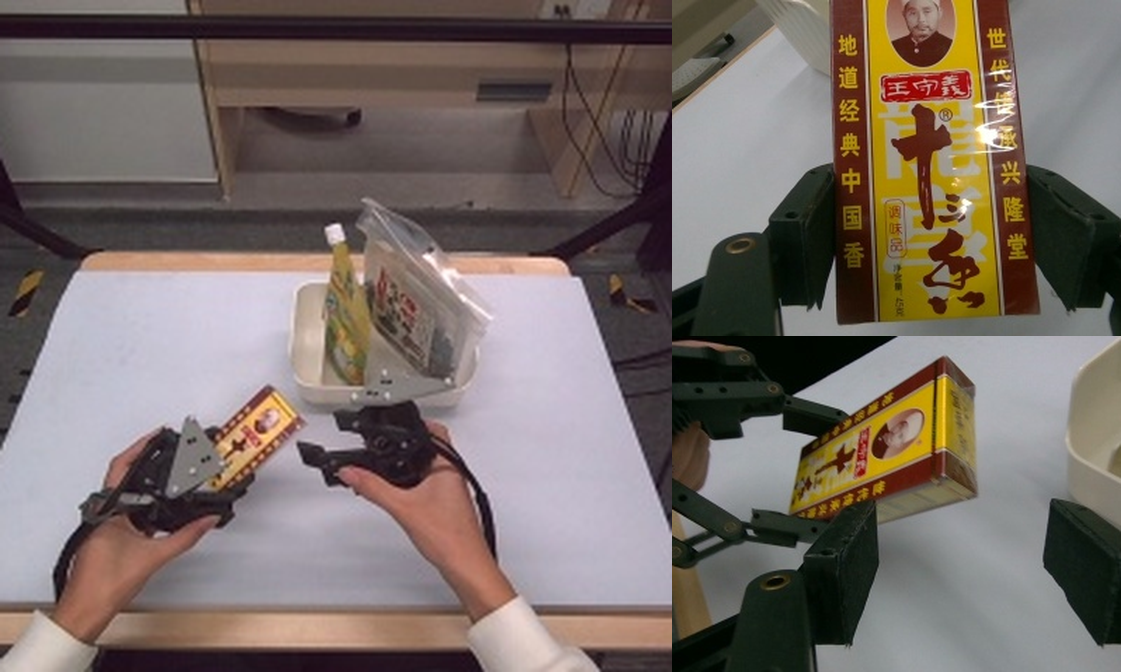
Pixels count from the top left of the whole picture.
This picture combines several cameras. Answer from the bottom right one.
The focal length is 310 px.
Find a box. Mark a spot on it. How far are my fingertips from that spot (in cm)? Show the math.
Where the fingertips would meet: at (960, 524), depth ≈ 11.2 cm
Box: at (892, 459), depth ≈ 13.3 cm
Ahead = object depth - fingertip depth = 13.3 - 11.2 = 2.1 cm
Right of the fingertips ≈ -2.8 cm
Down from the fingertips ≈ -2.7 cm
Distance = sqrt(ahead^2 + right^2 + down^2) = sqrt(2.1^2 + (-2.8)^2 + (-2.7)^2) = 4.4 cm
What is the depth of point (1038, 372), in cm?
34.3
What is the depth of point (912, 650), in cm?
18.7
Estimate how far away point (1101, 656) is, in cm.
16.5
